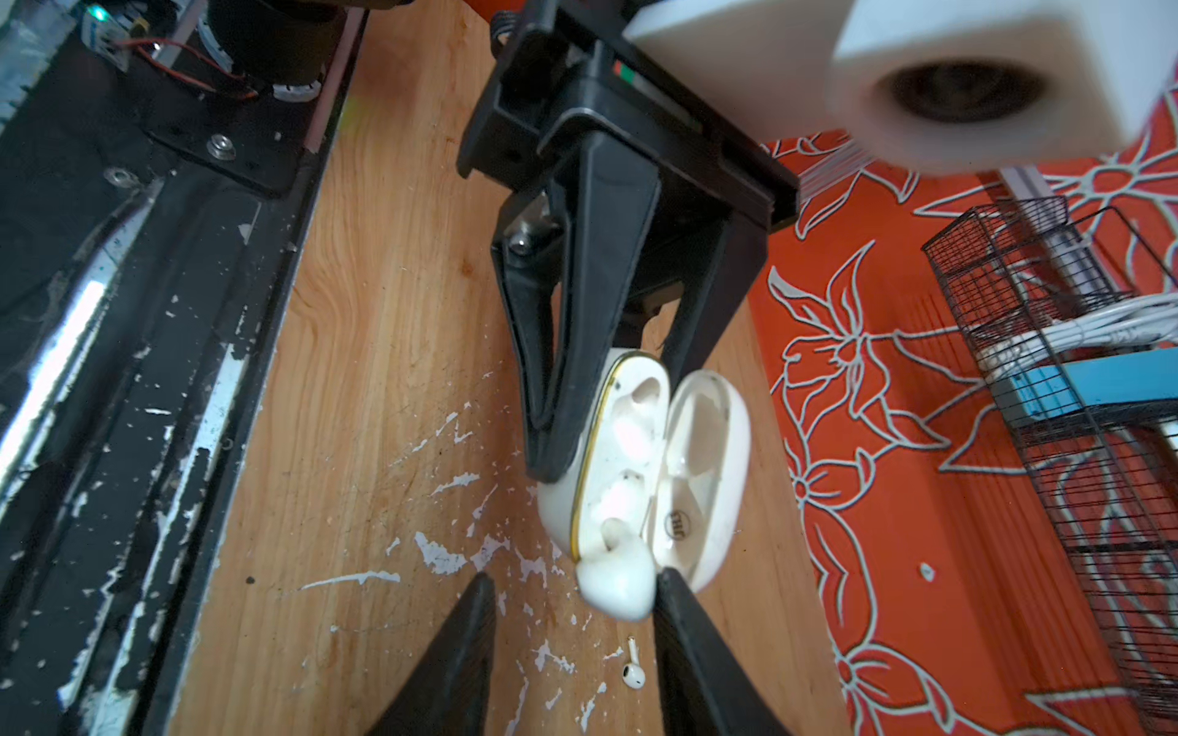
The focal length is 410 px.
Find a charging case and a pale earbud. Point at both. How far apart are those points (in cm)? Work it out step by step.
Charging case: pixel (640, 509), depth ≈ 9.8 cm
Pale earbud: pixel (615, 576), depth ≈ 8.7 cm
Offset in the image plane ≈ 1.2 cm
Depth offset = 9.8 − 8.7 = 1.1 cm
Total distance = √(offset in the image plane² + depth offset²) = √(1.2² + 1.1²) = 1.6 cm
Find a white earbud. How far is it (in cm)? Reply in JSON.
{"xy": [632, 673], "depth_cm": 33.4}
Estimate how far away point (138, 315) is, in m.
0.21
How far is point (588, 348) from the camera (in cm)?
10.0
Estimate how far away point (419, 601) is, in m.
0.25
